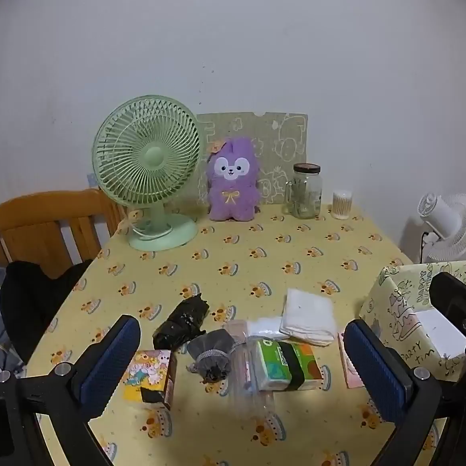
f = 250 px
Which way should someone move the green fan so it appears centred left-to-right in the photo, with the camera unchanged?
right

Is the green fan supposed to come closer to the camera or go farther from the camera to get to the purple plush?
farther

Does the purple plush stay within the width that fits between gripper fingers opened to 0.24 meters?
Yep.

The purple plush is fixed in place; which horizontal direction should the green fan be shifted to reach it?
right

